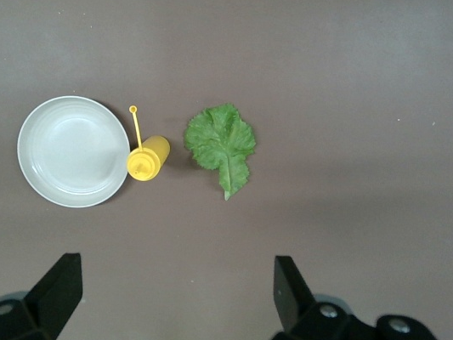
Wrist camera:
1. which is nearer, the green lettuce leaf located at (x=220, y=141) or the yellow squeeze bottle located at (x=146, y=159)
yellow squeeze bottle
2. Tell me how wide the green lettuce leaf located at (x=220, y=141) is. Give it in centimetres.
10.9
